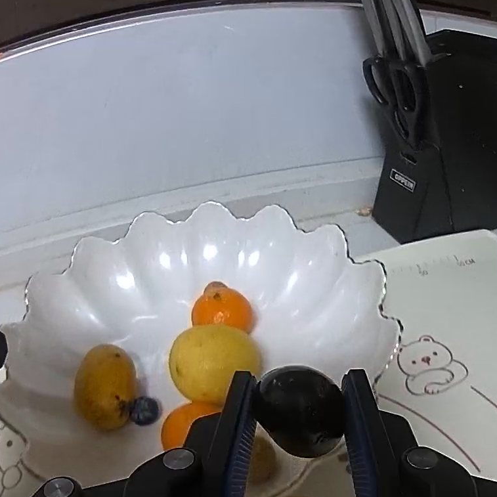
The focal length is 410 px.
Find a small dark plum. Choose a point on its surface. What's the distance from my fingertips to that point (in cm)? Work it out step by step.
Where the fingertips would meet: at (301, 387), depth ≈ 12.9 cm
Small dark plum: at (302, 410), depth ≈ 10.5 cm
Forward = object depth - fingertip depth = 10.5 - 12.9 = -2.4 cm
Right of the fingertips ≈ 0.0 cm
Down from the fingertips ≈ 0.0 cm
Distance = √(forward² + right² + down²) = √((-2.4)² + 0.0² + 0.0²) = 2.4 cm
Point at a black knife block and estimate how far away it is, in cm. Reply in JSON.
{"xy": [444, 140], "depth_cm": 35.4}
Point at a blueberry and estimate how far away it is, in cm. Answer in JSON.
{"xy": [143, 410], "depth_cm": 24.7}
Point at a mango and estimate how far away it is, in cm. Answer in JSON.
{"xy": [106, 386], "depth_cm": 23.4}
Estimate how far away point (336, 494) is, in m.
0.22
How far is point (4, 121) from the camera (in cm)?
30.6
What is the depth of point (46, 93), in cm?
31.1
